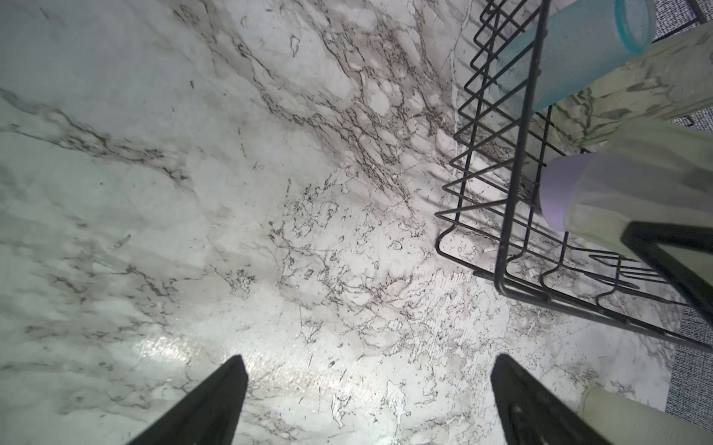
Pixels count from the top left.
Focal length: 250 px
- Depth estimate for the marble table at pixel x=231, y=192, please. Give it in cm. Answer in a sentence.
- In camera coordinates, the marble table at pixel x=231, y=192 has a depth of 19.0 centimeters.
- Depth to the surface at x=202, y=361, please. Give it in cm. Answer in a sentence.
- In this image, the depth of the surface at x=202, y=361 is roughly 18.4 centimeters.
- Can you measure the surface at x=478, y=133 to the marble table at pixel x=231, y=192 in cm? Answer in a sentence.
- The real-world distance between the surface at x=478, y=133 and the marble table at pixel x=231, y=192 is approximately 26.7 centimeters.
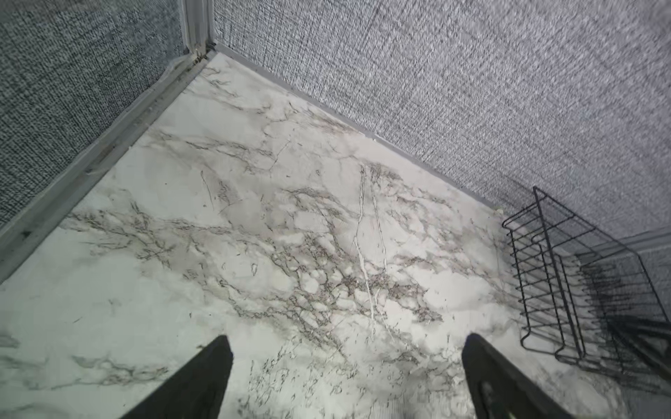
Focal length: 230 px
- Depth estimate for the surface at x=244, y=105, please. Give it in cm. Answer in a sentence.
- In camera coordinates, the surface at x=244, y=105 has a depth of 42.4 centimeters.
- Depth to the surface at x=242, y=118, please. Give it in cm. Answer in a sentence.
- In this image, the depth of the surface at x=242, y=118 is roughly 41.1 centimeters.
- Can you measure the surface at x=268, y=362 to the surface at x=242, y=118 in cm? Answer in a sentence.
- The real-world distance between the surface at x=268, y=362 and the surface at x=242, y=118 is approximately 36.3 centimeters.
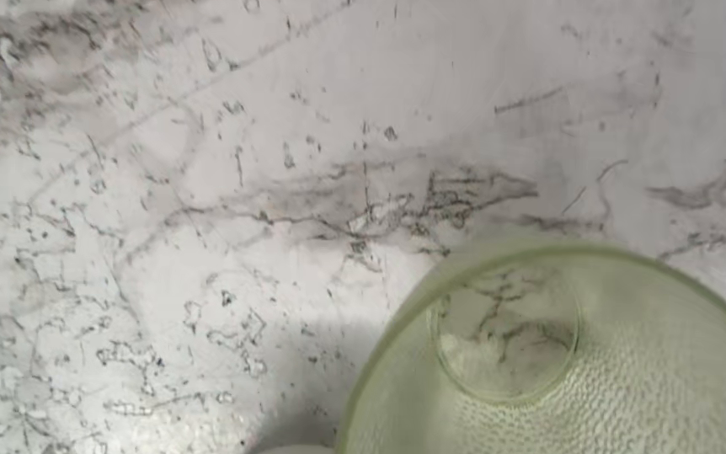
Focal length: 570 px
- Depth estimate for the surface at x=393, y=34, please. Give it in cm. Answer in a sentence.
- In camera coordinates, the surface at x=393, y=34 has a depth of 20.0 centimeters.
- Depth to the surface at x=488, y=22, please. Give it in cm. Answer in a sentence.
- In this image, the depth of the surface at x=488, y=22 is roughly 19.4 centimeters.
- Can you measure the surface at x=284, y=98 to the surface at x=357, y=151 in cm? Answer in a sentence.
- The real-world distance between the surface at x=284, y=98 and the surface at x=357, y=151 is approximately 3.2 centimeters.
